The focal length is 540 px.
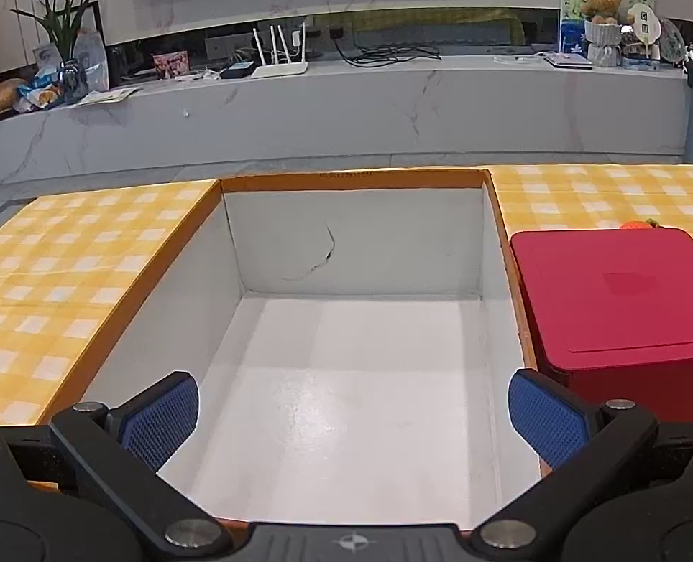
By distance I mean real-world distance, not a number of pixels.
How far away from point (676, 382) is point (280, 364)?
0.264 metres

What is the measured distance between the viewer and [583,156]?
165.8 centimetres

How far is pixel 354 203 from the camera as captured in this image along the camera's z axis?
0.396 m

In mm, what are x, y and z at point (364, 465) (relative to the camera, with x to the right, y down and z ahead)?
(11, 110, 305)

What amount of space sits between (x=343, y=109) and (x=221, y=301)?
143.6cm

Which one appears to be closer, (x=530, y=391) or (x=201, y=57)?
(x=530, y=391)

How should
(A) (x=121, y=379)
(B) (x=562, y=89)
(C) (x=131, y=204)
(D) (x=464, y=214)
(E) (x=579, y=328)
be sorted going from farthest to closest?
(B) (x=562, y=89)
(C) (x=131, y=204)
(D) (x=464, y=214)
(A) (x=121, y=379)
(E) (x=579, y=328)

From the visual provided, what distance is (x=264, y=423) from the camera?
0.339 meters

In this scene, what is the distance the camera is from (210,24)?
1.813 meters

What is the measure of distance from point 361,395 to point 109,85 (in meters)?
2.102

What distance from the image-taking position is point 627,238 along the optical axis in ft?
0.888

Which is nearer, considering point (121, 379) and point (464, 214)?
point (121, 379)

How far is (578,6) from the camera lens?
5.221 ft

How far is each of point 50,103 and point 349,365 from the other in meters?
2.071

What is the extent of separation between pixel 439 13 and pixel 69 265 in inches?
64.80

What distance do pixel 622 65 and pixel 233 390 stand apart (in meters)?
1.790

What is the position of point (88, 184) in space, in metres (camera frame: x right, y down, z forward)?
(-0.995, -0.360, 1.871)

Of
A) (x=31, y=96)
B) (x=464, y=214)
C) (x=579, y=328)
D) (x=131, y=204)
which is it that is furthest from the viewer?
(x=31, y=96)

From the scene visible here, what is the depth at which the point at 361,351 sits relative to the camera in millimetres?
385

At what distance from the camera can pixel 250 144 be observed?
5.976 feet

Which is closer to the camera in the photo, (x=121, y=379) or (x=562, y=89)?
(x=121, y=379)

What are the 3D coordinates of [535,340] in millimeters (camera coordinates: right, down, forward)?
(82, 27, 223)

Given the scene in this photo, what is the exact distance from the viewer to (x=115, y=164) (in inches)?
75.70
